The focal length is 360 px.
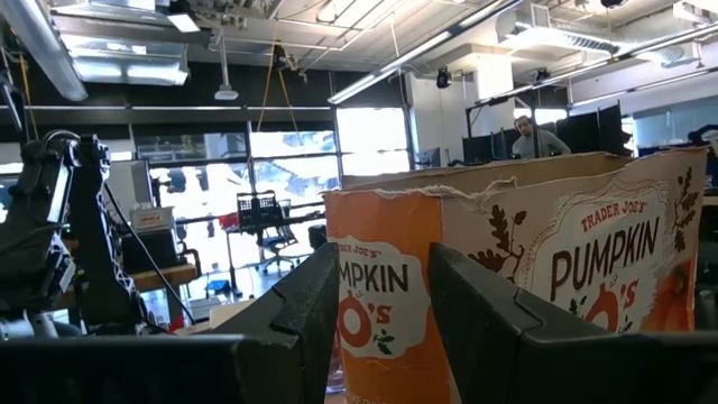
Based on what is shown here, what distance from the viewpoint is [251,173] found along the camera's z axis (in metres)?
4.448

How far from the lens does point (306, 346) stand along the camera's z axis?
0.212ft

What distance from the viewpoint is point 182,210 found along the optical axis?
161.94 inches

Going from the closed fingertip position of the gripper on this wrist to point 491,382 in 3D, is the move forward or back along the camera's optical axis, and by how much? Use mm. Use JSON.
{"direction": "back", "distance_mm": 41}

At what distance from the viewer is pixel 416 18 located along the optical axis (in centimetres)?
387.8

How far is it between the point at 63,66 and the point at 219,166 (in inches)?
65.49

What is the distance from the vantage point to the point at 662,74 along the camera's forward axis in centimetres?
432.4

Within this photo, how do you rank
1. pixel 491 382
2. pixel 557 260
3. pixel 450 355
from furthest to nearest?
pixel 557 260 → pixel 450 355 → pixel 491 382

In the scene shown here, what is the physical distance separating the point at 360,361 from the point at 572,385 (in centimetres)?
8.8

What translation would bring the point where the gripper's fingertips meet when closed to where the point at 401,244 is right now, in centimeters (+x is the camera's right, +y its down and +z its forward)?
(0.3, -0.6, 0.2)

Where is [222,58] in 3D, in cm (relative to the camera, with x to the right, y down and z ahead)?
(-146.3, -156.4, 399.3)

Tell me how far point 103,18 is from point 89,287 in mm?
3492

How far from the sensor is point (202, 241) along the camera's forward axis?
379.1 cm

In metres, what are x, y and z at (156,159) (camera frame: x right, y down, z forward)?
(-2.246, -0.468, 4.094)

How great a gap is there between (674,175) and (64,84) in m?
4.518

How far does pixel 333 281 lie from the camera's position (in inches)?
3.48

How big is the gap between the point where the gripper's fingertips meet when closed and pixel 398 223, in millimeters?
12

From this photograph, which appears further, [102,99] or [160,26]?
[102,99]

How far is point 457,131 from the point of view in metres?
4.941

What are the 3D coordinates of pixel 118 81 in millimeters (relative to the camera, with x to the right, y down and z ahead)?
(-2447, -1237, 3728)

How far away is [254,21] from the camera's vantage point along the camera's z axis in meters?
3.608

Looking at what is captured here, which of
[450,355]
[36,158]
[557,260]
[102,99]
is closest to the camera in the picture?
[450,355]

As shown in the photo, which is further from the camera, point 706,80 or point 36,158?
point 706,80

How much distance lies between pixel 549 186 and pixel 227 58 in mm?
4674

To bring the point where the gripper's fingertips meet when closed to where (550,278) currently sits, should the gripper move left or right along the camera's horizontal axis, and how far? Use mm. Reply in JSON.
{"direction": "right", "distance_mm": 63}

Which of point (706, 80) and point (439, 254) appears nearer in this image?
point (439, 254)

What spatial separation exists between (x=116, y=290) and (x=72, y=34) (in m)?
3.568
